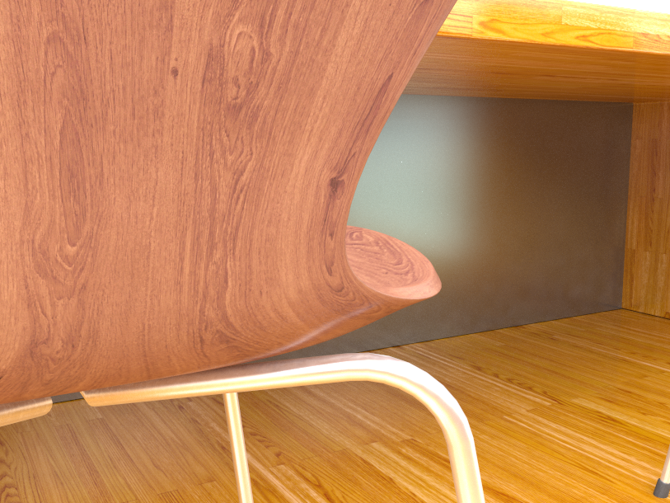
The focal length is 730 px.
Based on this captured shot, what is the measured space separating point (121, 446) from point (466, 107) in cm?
104

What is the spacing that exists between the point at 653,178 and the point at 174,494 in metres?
1.50

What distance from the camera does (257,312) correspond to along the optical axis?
0.89 ft

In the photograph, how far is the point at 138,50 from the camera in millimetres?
218

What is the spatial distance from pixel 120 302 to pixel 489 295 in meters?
1.60

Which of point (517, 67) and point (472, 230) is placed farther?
point (472, 230)

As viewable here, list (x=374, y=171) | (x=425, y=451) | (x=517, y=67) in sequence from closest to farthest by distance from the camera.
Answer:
(x=517, y=67) < (x=425, y=451) < (x=374, y=171)

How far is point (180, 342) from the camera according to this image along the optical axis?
0.86 feet

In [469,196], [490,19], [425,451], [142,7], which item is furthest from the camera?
[469,196]

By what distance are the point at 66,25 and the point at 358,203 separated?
1354 mm

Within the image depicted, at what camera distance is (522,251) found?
5.95 feet

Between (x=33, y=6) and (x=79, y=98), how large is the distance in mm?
28

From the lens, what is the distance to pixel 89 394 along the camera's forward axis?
12.6 inches

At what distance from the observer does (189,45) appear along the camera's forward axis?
0.23 metres

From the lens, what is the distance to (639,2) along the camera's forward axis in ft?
32.8

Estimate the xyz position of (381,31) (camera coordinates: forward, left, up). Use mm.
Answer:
(264, -17, 79)

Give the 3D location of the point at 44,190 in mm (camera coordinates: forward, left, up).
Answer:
(219, 87, 18)

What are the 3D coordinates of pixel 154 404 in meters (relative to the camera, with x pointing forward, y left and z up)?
(1.28, 0.32, -0.27)

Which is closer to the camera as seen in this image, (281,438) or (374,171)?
(281,438)

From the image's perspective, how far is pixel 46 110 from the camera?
21 cm

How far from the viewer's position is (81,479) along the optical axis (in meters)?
1.00

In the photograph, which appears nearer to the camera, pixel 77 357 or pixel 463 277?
pixel 77 357

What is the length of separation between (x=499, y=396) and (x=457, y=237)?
475 mm
